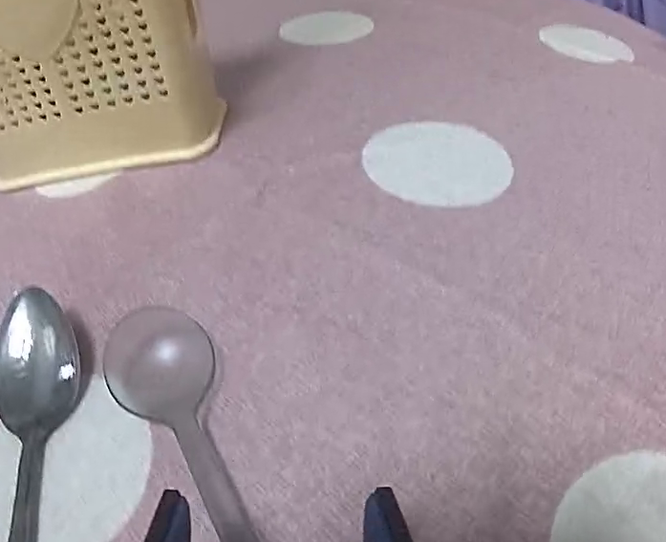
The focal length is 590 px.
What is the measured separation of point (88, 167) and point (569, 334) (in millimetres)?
242

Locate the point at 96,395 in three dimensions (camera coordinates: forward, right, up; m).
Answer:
(0.184, -0.080, -0.041)

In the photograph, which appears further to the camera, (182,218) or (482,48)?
(482,48)

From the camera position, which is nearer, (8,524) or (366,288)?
(8,524)

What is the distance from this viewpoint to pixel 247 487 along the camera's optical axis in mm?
156

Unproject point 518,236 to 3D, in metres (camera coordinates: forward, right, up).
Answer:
(0.224, 0.073, 0.015)

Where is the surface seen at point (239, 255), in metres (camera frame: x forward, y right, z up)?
(0.228, -0.036, 0.006)

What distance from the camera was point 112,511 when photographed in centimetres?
15.2

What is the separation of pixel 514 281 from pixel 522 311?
0.014 m

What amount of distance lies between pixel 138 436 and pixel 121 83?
6.68 inches

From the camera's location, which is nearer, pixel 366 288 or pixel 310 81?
pixel 366 288

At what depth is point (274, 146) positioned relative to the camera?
11.26 inches

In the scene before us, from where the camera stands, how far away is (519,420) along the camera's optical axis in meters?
0.165

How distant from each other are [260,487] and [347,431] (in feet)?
0.100

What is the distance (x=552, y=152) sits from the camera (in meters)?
0.267

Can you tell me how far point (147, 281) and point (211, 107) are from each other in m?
0.115

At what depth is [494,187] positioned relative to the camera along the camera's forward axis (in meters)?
0.249

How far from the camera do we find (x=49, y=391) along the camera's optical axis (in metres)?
0.176

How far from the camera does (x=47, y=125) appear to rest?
0.883 feet

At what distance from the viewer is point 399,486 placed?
0.153 meters

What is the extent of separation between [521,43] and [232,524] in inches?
13.86

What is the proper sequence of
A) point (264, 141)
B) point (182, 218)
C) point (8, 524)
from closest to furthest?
point (8, 524), point (182, 218), point (264, 141)

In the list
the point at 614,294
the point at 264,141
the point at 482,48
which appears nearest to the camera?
the point at 614,294
